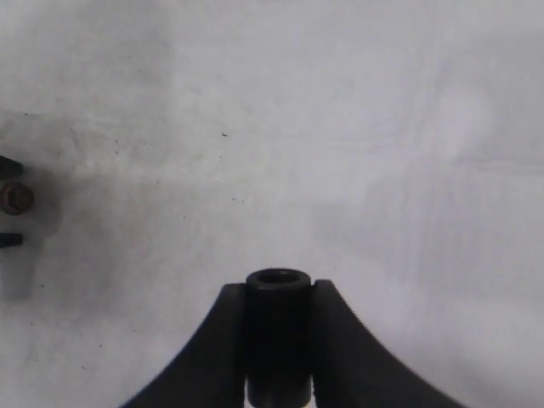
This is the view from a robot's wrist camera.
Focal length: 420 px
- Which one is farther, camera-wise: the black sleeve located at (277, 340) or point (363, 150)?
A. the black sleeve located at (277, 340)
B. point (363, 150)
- B.
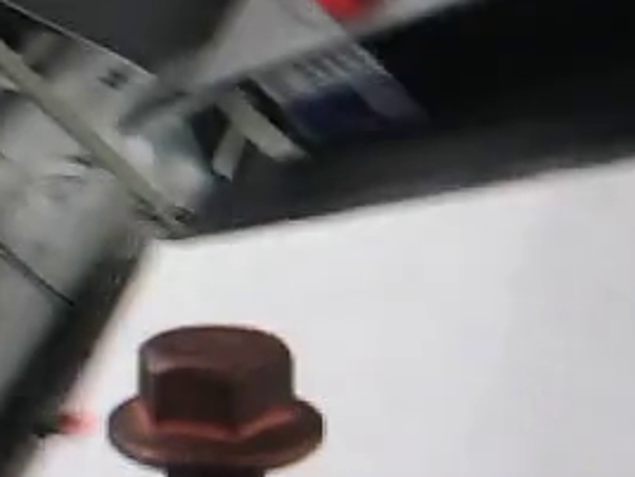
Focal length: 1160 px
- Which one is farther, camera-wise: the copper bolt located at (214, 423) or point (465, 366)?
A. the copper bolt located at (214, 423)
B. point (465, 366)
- B.
